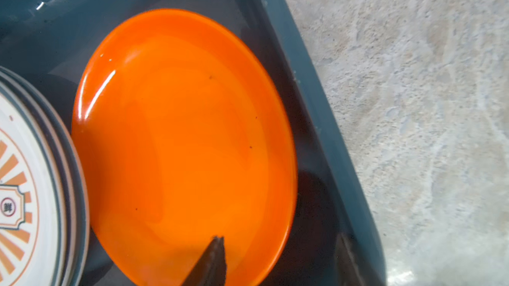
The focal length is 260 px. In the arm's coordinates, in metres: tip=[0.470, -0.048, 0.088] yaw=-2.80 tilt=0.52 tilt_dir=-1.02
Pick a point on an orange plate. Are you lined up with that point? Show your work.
Orange plate: pixel (182, 136)
Spot straight below the gripper: (286, 231)
Offset right in the picture ≈ -0.063 m
Offset up in the picture ≈ 0.036 m
Picture right, in the arm's axes = (cos(yaw), sin(yaw)) = (cos(-2.80), sin(-2.80)) = (-0.942, -0.335)
Picture up, in the arm's axes = (-sin(yaw), cos(yaw)) = (0.335, -0.942)
Move = offset right × picture right + offset up × picture up = -0.063 × (-0.942, -0.335) + 0.036 × (0.335, -0.942) = (0.071, -0.013) m
Goal = tip + move = (0.470, -0.048) + (0.071, -0.013) = (0.541, -0.061) m
Length of the move = √(0.071² + (-0.013)²) = 0.072 m
Lined up (within 0.02 m)? 0.072 ≥ 0.02, so no
